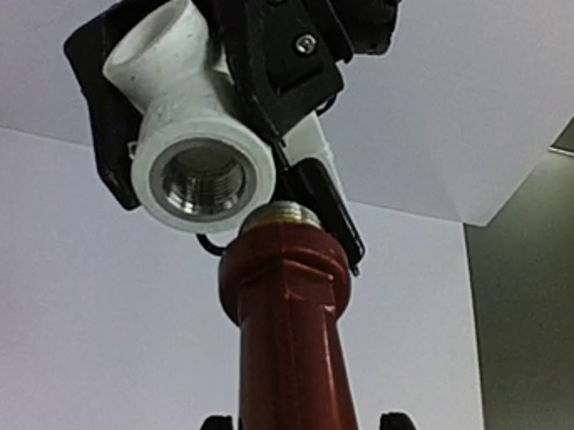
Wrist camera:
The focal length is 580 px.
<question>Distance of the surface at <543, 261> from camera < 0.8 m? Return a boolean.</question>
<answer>false</answer>
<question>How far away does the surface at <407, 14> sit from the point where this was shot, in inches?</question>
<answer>28.0 in</answer>
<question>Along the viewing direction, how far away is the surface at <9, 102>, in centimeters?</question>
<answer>88.5 cm</answer>
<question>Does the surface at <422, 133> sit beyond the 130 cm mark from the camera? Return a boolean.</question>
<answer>false</answer>
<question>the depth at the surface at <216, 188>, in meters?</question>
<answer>0.151 m</answer>
